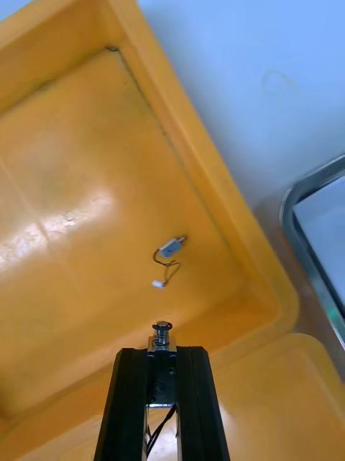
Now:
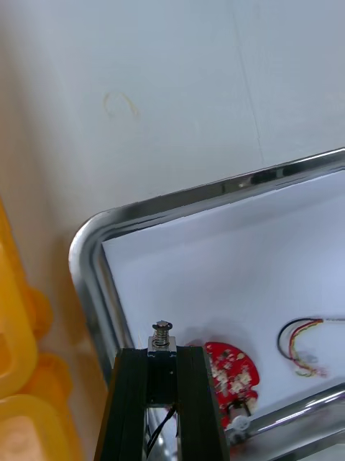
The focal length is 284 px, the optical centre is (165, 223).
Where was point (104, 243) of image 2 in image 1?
[293, 207]
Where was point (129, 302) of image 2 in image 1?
[323, 252]
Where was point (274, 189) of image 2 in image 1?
out of view
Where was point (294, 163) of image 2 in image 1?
out of view
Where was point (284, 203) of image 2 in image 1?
out of view
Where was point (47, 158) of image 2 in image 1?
[228, 151]
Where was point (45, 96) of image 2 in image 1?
[214, 99]
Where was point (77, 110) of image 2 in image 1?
[242, 103]
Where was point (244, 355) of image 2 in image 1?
out of view
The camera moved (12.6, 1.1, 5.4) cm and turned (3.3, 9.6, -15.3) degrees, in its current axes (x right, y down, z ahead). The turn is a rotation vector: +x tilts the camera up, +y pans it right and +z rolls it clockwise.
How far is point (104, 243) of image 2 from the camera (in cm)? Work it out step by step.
Same point in image 1: (293, 207)
Lens distortion: small
Corrected for the turn = (293, 207) rotated by (-3.3, -9.6, 15.3) degrees = (238, 250)
Disparity in x = 238 − 104 = 134 px
Pixels from centre = 238 − 165 = 73 px
Depth = (focal length × move right − pixels from centre × move ahead) ÷ disparity = (284 × 12.6 − 73 × 5.4) ÷ 134 = (3578.4 − 394.2) ÷ 134 = 3184.2 ÷ 134 = 23.8 cm
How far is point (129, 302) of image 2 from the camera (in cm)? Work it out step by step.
Same point in image 1: (323, 252)
Lens distortion: small
Corrected for the turn = (323, 252) rotated by (-3.3, -9.6, 15.3) degrees = (253, 298)
Disparity in x = 253 − 129 = 124 px
Pixels from centre = 253 − 165 = 88 px
Depth = (focal length × move right − pixels from centre × move ahead) ÷ disparity = (284 × 12.6 − 88 × 5.4) ÷ 124 = (3578.4 − 475.2) ÷ 124 = 3103.2 ÷ 124 = 25.0 cm
